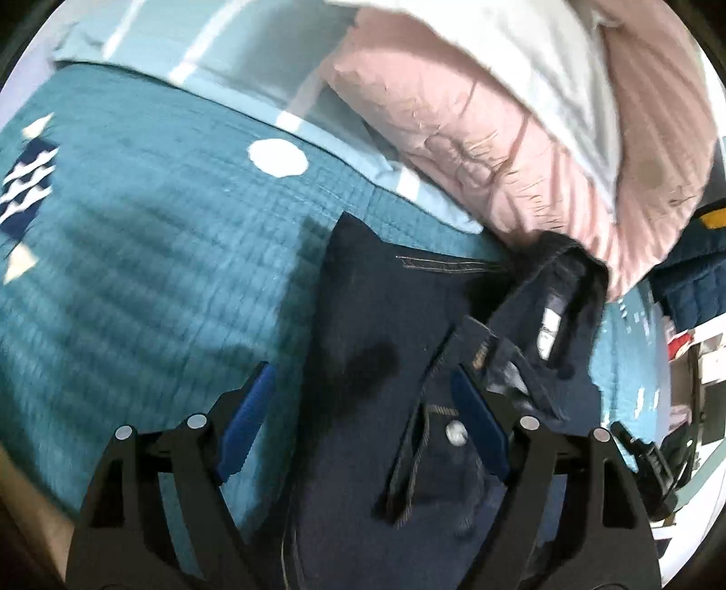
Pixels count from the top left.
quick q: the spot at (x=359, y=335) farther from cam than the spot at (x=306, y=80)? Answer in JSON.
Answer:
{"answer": false}
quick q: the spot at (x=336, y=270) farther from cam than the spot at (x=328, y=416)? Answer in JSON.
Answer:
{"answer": true}
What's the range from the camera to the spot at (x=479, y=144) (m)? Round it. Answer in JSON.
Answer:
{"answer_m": 0.16}
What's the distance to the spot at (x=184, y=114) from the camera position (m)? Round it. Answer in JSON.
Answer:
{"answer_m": 0.14}
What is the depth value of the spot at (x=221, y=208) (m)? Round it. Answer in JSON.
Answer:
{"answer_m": 0.14}
